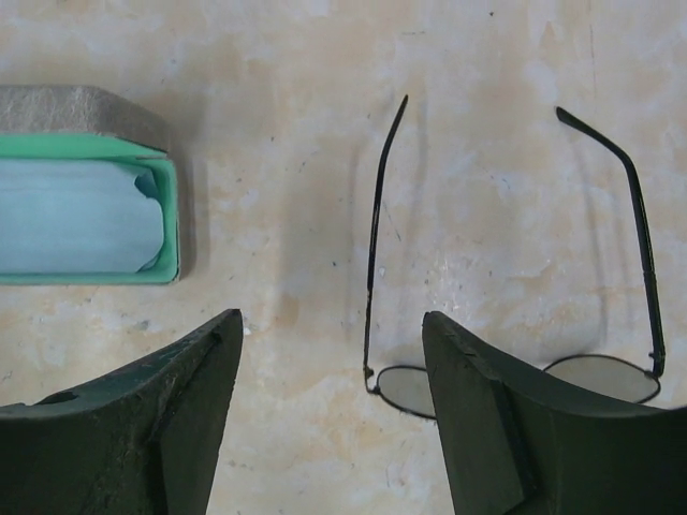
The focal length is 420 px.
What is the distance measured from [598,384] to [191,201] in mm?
253

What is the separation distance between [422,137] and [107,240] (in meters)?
0.179

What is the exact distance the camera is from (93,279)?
21.7cm

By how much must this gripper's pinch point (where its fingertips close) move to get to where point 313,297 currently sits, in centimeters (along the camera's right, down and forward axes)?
(-1.3, 0.0, 8.6)

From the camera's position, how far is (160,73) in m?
0.223

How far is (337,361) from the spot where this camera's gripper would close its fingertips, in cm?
9.6

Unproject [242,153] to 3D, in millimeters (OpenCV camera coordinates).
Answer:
(-55, -58, 227)

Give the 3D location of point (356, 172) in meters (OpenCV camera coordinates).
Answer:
(0.007, -0.048, 0.229)

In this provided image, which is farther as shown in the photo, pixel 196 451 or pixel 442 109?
pixel 442 109

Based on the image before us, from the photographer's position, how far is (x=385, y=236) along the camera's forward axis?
0.232m

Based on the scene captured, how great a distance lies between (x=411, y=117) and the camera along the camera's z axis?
22.6 cm

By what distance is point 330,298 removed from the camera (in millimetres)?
235

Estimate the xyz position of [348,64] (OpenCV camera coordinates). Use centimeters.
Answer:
(0.3, -10.5, 22.3)

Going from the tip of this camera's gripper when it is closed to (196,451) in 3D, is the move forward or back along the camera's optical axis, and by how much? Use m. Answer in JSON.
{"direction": "back", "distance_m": 0.050}

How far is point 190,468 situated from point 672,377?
0.269 metres

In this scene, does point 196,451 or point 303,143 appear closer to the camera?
point 196,451

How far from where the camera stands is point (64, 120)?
144mm

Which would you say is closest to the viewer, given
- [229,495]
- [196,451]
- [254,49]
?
[196,451]

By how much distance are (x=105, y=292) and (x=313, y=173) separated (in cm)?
13.4

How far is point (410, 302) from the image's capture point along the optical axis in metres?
0.235

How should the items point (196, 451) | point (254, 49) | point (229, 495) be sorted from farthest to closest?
point (229, 495)
point (254, 49)
point (196, 451)

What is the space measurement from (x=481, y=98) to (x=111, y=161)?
0.632ft

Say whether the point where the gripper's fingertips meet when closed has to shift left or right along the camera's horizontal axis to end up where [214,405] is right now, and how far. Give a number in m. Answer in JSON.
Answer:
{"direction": "left", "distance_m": 0.031}

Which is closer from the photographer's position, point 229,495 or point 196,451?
point 196,451

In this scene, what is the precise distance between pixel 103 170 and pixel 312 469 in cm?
19.7

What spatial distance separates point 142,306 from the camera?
234 millimetres

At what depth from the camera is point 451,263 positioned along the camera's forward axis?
23.4 cm
